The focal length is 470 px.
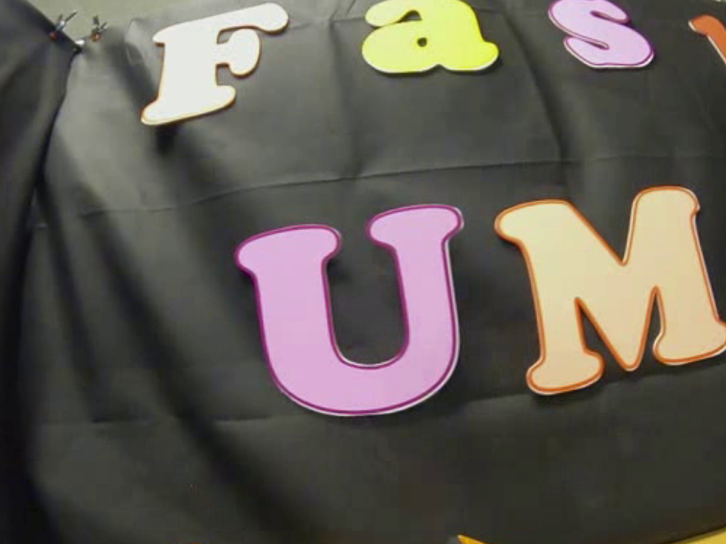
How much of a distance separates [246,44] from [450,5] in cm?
39.1

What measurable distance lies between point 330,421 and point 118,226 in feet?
1.561

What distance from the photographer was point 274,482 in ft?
1.918

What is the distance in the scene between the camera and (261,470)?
589 millimetres

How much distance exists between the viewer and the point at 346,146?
27.23 inches

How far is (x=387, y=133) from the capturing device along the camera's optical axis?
0.690 m

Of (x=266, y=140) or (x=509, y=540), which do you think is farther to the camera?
(x=266, y=140)

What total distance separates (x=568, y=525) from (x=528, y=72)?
0.803 metres

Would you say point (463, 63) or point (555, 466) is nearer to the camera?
point (555, 466)

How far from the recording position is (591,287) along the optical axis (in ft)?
1.948

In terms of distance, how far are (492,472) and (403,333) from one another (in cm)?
25.1

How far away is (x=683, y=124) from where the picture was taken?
627 mm

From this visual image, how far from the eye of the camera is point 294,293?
0.636m

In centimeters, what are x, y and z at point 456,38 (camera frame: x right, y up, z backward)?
(17.0, 48.0, -72.8)

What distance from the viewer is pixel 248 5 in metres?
0.805

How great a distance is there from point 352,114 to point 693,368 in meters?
0.680

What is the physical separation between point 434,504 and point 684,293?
20.09 inches

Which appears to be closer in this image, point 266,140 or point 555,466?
point 555,466

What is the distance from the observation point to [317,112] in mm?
714

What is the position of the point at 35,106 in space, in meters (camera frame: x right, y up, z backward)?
(-0.585, 0.379, -0.657)

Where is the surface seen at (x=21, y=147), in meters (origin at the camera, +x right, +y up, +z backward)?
(-0.567, 0.271, -0.614)
